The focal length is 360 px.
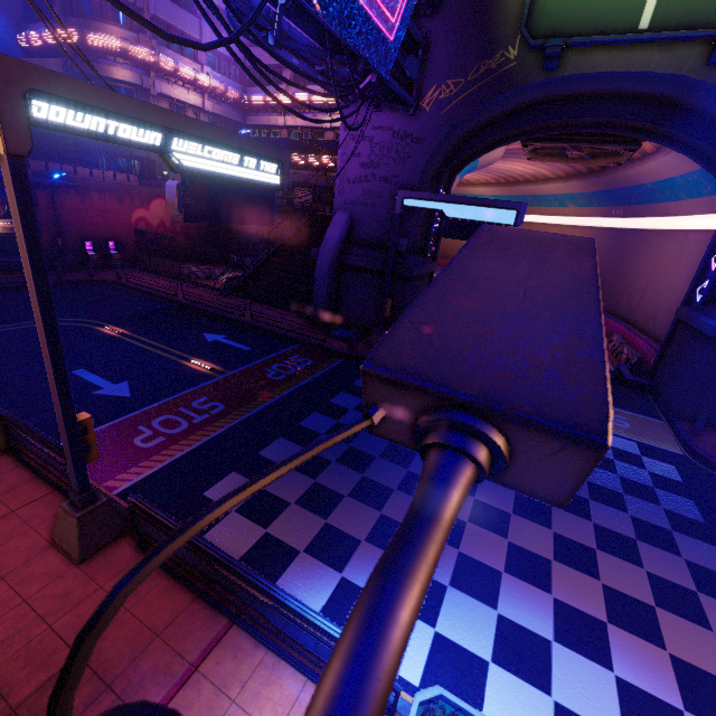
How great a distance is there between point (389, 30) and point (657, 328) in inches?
851

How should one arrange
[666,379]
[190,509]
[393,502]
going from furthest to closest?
[666,379]
[393,502]
[190,509]

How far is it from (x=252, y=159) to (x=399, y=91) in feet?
33.4

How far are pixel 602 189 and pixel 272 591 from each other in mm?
35976

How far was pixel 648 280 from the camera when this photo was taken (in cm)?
2405

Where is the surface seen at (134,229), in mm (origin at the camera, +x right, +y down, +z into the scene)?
(-17310, -9935, 27766)

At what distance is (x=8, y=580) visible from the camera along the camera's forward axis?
576 cm

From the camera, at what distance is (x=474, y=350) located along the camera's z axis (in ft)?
2.18

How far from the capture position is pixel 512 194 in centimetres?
4156

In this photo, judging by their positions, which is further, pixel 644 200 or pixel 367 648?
pixel 644 200

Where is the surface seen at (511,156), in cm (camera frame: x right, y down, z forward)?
(1225, -1608, 2852)

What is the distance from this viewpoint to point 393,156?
1731 centimetres

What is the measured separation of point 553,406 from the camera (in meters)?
0.56

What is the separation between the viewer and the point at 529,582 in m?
7.10

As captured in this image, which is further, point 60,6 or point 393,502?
point 60,6

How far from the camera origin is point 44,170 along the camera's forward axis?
22.7m

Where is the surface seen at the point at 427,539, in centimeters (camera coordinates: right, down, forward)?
(9, 23, 45)

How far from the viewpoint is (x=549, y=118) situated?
53.2 feet

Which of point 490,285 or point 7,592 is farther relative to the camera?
point 7,592

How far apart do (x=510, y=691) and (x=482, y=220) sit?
46.5ft

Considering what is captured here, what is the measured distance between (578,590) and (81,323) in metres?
20.6

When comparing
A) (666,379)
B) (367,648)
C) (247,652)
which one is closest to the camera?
(367,648)

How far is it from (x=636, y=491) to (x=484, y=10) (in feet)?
59.8
